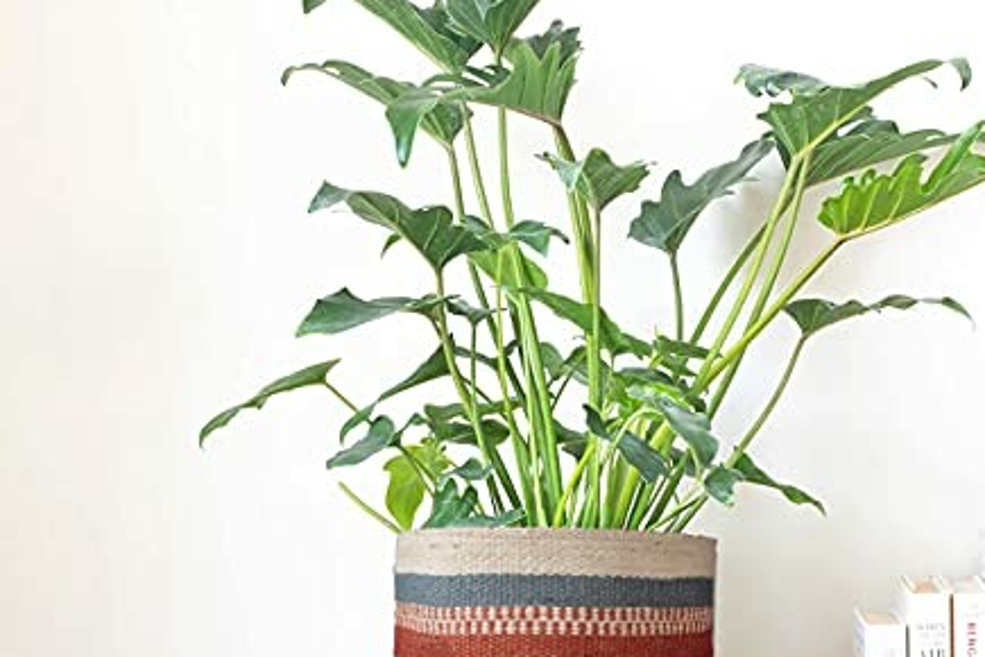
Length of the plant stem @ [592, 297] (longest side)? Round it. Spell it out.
twenty-four centimetres
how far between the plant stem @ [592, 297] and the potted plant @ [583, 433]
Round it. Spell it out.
twelve centimetres
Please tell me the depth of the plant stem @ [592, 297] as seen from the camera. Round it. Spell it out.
one hundred seventy-three centimetres
